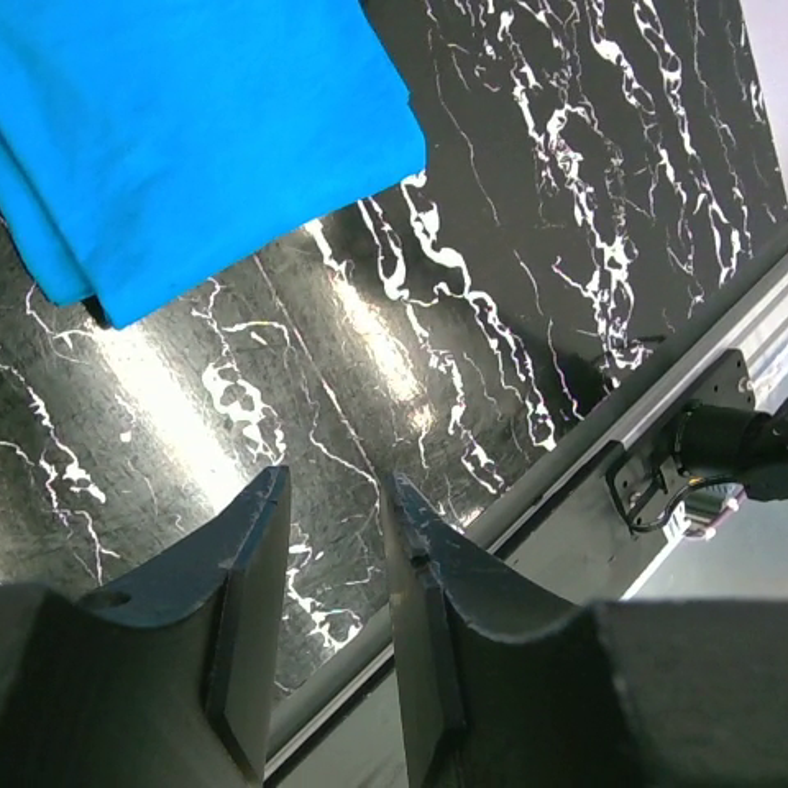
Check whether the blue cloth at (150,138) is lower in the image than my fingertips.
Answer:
No.
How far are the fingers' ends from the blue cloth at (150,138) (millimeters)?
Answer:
225 mm.
